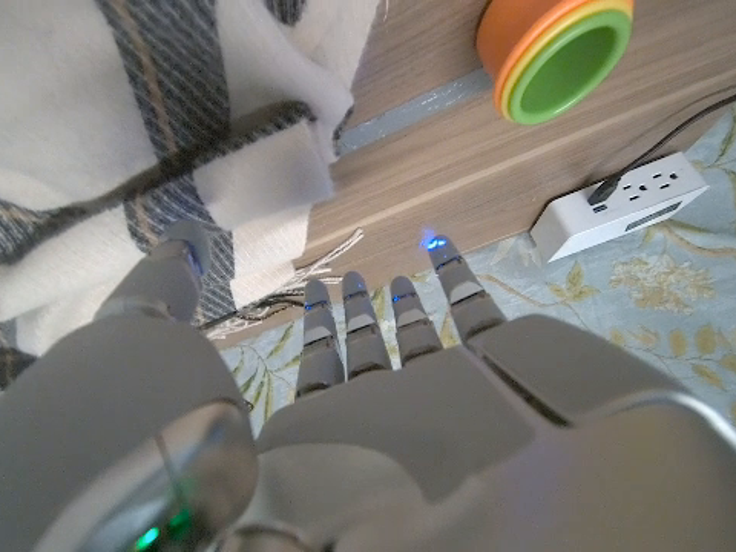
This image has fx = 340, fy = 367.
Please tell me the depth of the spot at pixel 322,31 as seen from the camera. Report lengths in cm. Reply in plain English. The camera is 15.9 cm from the spot at pixel 322,31.
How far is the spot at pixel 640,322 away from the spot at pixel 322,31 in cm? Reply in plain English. About 44.1 cm, straight-line.
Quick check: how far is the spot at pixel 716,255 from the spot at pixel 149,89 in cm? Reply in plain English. Looks like 56.7 cm.
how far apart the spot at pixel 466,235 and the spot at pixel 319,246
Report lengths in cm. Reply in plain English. Around 18.9 cm, point to point.
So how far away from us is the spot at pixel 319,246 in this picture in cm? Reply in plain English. Roughly 32.3 cm.
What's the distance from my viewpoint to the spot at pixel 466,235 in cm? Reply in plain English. About 42.0 cm from the camera.
